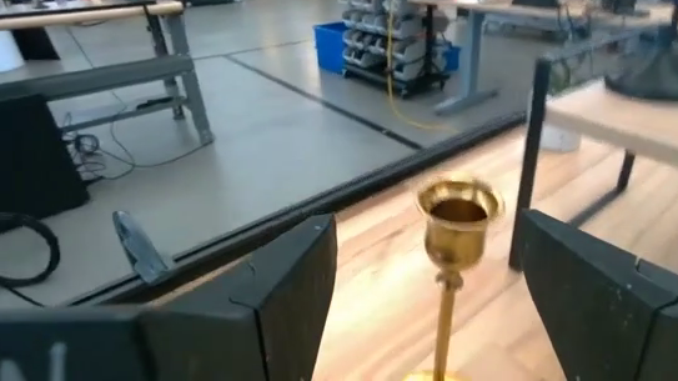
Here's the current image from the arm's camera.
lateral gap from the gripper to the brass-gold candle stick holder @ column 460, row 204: right: 0.014 meters
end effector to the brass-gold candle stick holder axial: 0.043 meters
